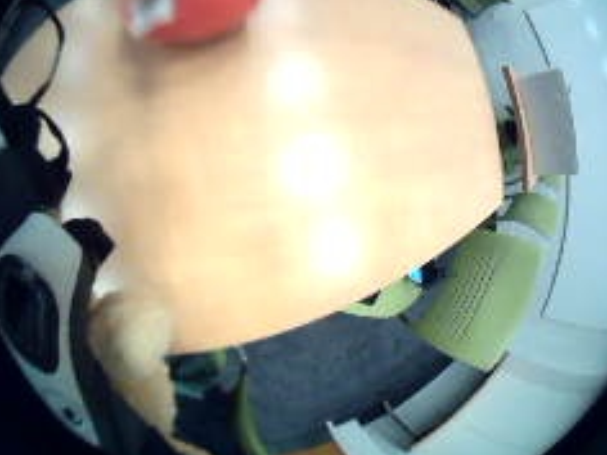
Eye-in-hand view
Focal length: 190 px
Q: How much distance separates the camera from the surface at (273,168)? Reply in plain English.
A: In camera coordinates, the surface at (273,168) has a depth of 124mm.
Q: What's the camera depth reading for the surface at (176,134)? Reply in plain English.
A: In camera coordinates, the surface at (176,134) has a depth of 102mm.
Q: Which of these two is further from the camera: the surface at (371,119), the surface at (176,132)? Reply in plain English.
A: For the surface at (371,119) versus the surface at (176,132), the deeper object is the surface at (371,119).
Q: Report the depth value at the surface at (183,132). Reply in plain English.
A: The picture puts the surface at (183,132) at a depth of 103mm.
